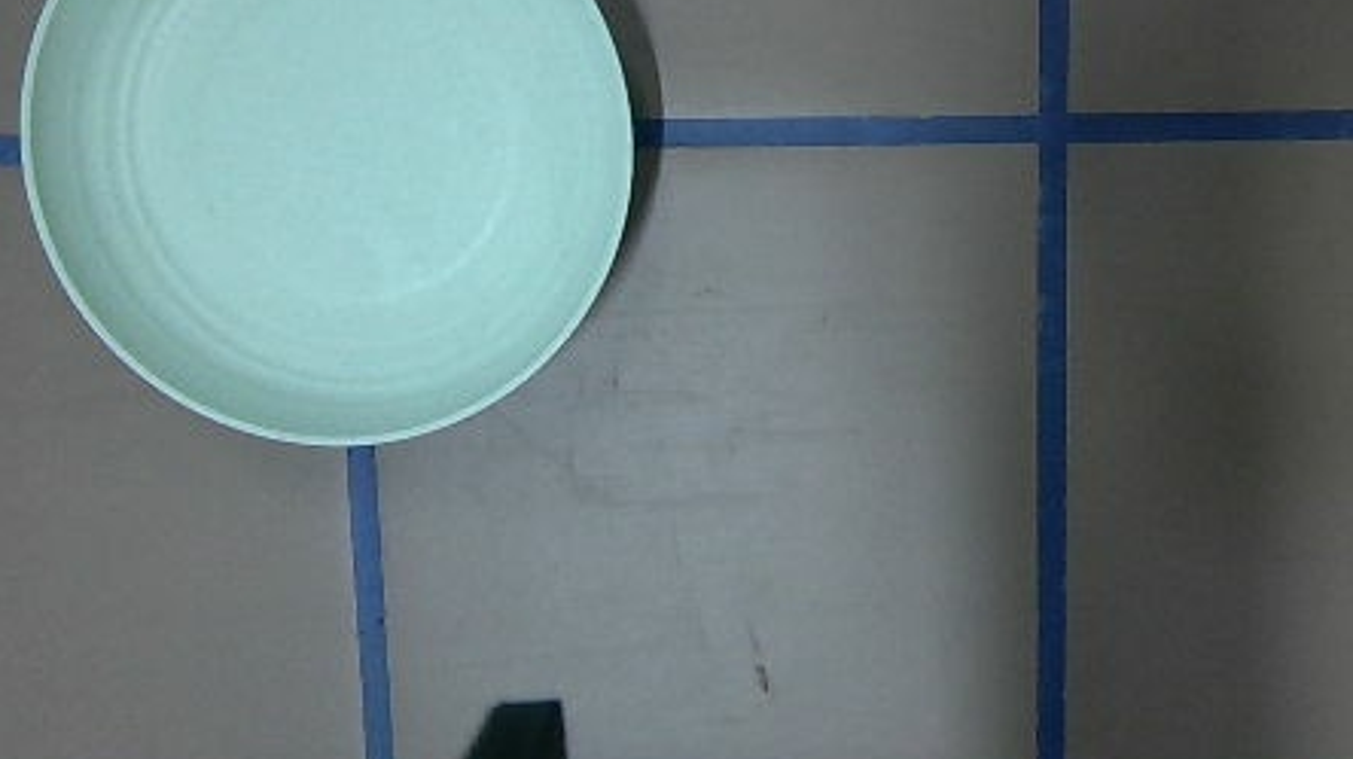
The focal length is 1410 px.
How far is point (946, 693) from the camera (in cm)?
50.6
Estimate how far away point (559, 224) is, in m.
0.481
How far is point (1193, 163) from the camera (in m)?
0.484
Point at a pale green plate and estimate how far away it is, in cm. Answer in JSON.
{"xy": [327, 114], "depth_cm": 48.0}
